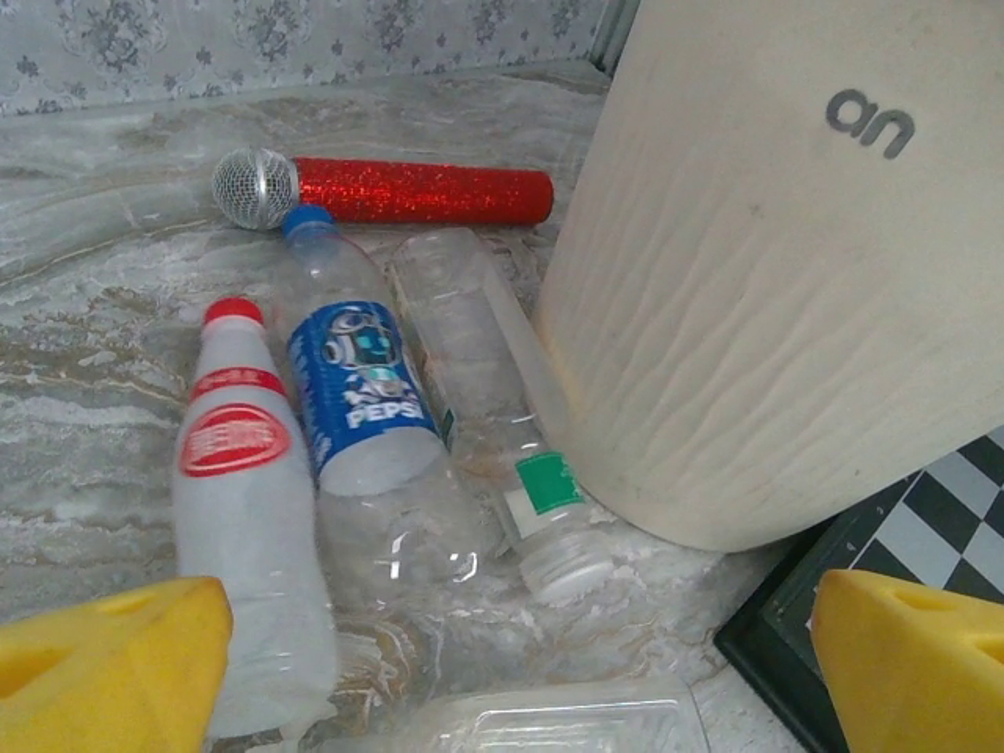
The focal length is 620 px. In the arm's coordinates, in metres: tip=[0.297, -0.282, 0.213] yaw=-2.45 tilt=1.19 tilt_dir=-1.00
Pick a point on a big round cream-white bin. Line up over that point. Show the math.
Big round cream-white bin: at (752, 281)
Going straight down, the gripper lands: below the image
Gap right in the image ~ 0.085 m
Gap up in the image ~ 0.123 m
Image right, in the arm's axes = (cos(yaw), sin(yaw)) = (cos(-2.45), sin(-2.45)) = (-0.770, -0.638)
Image up, in the arm's axes = (-sin(yaw), cos(yaw)) = (0.638, -0.770)
Move = gap right * image right + gap up * image up = 0.085 * (-0.770, -0.638) + 0.123 * (0.638, -0.770) = (0.013, -0.149) m
New position = tip + move = (0.297, -0.282) + (0.013, -0.149) = (0.310, -0.431) m
Length of the move = sqrt(0.013**2 + (-0.149)**2) = 0.150 m
Lined up before the move (within 0.02 m)? 0.150 >= 0.02, so no
